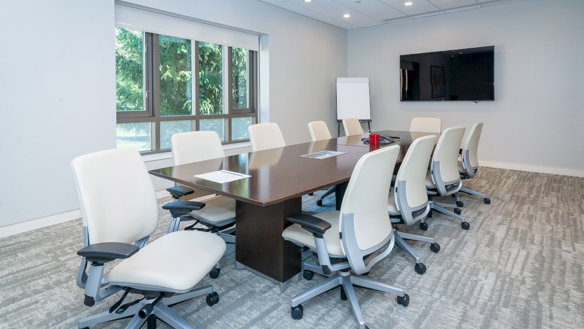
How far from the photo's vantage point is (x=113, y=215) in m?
1.86

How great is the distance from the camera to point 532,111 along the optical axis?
6430 millimetres

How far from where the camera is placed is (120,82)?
4660 mm

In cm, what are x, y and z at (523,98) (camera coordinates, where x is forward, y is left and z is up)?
(650, -399, 113)

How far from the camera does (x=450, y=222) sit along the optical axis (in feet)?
12.8

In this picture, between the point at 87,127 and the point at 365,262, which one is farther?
the point at 87,127

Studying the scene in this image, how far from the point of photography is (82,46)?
12.9 feet

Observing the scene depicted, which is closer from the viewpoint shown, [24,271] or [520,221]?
[24,271]

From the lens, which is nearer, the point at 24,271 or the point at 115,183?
the point at 115,183

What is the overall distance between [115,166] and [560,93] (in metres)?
6.86

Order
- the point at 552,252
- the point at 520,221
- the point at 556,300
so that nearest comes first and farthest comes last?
1. the point at 556,300
2. the point at 552,252
3. the point at 520,221

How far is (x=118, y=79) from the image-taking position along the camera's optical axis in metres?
4.62

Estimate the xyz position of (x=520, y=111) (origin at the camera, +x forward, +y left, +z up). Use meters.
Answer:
(6.54, -3.97, 0.92)

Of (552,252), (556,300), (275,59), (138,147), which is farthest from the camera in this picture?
(275,59)

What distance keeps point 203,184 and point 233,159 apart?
93 centimetres

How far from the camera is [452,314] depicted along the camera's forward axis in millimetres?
2207

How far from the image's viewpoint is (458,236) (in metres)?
3.50

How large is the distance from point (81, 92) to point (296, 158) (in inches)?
98.3

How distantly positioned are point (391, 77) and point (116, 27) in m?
5.43

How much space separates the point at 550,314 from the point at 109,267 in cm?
293

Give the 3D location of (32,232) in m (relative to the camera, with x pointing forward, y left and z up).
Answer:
(3.62, 2.49, -0.65)

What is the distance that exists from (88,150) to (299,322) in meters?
3.16

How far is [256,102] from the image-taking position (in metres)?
6.53
